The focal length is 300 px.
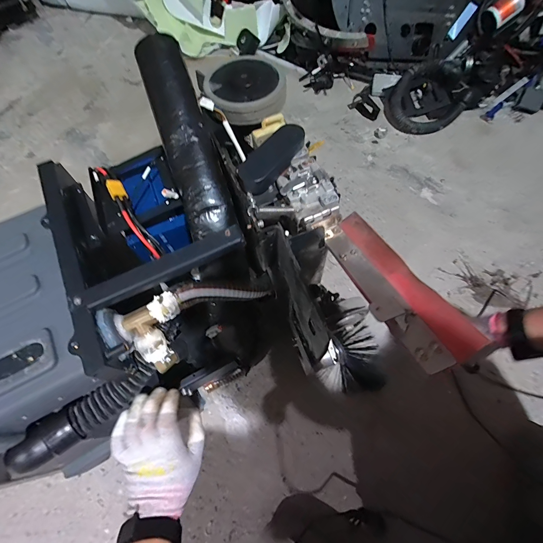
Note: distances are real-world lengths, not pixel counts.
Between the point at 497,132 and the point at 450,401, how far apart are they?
89.6 centimetres

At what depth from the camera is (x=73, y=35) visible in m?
1.255

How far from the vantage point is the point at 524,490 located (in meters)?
0.557

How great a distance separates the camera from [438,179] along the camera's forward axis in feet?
2.981

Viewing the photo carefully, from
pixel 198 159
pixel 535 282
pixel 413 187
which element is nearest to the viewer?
pixel 198 159

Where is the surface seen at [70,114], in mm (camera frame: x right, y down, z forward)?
(-733, -575, 1080)

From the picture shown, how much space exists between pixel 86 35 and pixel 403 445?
1.850 metres

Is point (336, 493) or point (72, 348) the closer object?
point (72, 348)

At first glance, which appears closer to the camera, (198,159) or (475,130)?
(198,159)

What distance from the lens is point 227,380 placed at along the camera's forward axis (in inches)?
25.24

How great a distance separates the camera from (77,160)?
981 millimetres

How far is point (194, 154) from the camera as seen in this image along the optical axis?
406mm

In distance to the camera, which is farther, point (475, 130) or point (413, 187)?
point (475, 130)

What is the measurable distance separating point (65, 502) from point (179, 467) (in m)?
0.419

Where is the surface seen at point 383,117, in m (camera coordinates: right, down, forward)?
(0.371, -0.510, 0.981)

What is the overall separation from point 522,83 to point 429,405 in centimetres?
106.3

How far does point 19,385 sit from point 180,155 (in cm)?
33.0

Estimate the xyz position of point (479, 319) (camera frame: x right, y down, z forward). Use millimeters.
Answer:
(361, 84, 513)

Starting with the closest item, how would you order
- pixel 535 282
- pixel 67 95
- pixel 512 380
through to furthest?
pixel 512 380 → pixel 535 282 → pixel 67 95

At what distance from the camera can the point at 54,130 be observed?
104.9 cm

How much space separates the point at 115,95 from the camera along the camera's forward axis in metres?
1.088

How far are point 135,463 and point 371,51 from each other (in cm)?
121.3

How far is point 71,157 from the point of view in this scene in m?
0.987
